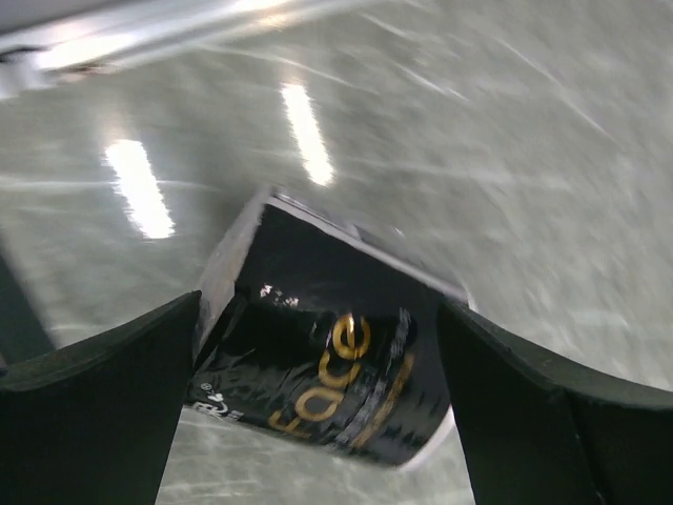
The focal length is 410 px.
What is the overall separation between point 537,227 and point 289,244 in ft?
0.63

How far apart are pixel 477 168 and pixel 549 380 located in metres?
0.19

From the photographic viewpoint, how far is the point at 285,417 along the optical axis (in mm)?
143

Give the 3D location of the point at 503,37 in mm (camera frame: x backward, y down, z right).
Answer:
(-230, -123, 95)

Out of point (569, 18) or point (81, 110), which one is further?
point (569, 18)

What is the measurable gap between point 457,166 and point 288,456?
0.686 ft

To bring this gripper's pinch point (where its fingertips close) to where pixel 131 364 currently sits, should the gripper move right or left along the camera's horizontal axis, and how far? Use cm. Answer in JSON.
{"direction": "left", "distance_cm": 4.3}

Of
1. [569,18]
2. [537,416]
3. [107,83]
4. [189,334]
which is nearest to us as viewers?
[537,416]

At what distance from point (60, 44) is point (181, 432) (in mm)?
214

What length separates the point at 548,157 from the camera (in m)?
0.25

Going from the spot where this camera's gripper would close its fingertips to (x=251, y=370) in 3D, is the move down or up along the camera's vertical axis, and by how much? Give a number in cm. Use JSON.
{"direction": "down", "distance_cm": 2.0}

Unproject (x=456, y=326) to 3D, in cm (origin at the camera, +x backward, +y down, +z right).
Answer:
(-12.3, 2.1, 3.6)

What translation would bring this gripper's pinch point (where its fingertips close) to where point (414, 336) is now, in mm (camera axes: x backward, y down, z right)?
(-6, 13, 36)

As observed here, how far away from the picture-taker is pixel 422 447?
0.523 feet

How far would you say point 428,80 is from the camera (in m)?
0.23

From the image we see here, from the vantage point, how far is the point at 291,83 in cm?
21.2

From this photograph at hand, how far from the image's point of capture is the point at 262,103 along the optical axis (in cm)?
21.2

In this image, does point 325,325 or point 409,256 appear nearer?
point 325,325

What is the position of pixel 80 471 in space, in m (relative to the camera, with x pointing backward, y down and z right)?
(-0.078, 0.042, -0.049)

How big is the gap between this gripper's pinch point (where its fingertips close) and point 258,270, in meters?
0.03

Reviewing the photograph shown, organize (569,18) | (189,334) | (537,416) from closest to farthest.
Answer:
(537,416)
(189,334)
(569,18)

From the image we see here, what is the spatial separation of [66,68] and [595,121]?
11.62 inches

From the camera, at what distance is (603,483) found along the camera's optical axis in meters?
0.06

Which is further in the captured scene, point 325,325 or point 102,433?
point 325,325

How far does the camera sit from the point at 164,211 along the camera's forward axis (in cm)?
21.4

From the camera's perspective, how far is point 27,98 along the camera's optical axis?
190mm

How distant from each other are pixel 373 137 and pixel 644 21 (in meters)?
0.18
